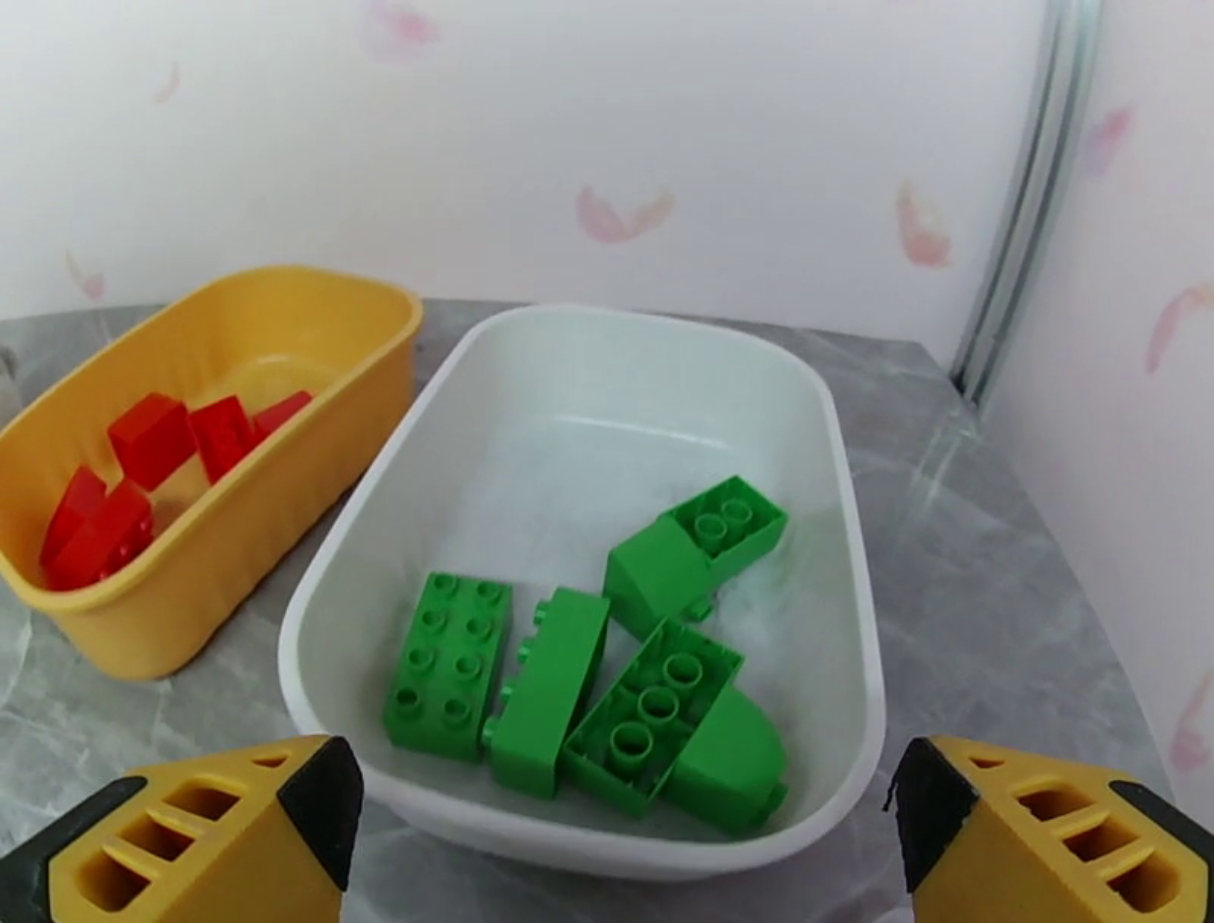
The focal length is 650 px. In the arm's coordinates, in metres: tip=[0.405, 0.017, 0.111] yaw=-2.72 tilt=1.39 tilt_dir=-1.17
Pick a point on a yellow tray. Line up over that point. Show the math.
Yellow tray: at (275, 304)
Going straight down, the gripper lands at: (610, 858)
Offset right in the image ≈ -0.205 m
Offset up in the image ≈ 0.279 m
Image right, in the arm's axes = (cos(yaw), sin(yaw)) = (cos(-2.72), sin(-2.72)) = (-0.912, -0.409)
Image up, in the arm's axes = (-sin(yaw), cos(yaw)) = (0.409, -0.912)
Move = offset right · image right + offset up · image up = -0.205 · (-0.912, -0.409) + 0.279 · (0.409, -0.912) = (0.301, -0.171) m
Target = tip + move = (0.405, 0.017) + (0.301, -0.171) = (0.706, -0.154) m
Length of the move = √(0.301² + (-0.171)²) = 0.346 m
Lined up before moving (within 0.02 m)? 0.346 ≥ 0.02, so no
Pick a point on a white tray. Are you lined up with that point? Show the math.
White tray: at (844, 500)
Going straight down, the gripper lands at: (610, 858)
Offset right in the image ≈ 0.079 m
Offset up in the image ≈ 0.120 m
Image right, in the arm's axes = (cos(yaw), sin(yaw)) = (cos(-2.72), sin(-2.72)) = (-0.912, -0.409)
Image up, in the arm's axes = (-sin(yaw), cos(yaw)) = (0.409, -0.912)
Move = offset right · image right + offset up · image up = 0.079 · (-0.912, -0.409) + 0.120 · (0.409, -0.912) = (-0.023, -0.142) m
Target = tip + move = (0.405, 0.017) + (-0.023, -0.142) = (0.382, -0.125) m
Length of the move = √((-0.023)² + (-0.142)²) = 0.144 m
Lined up (within 0.02 m)? 0.144 ≥ 0.02, so no
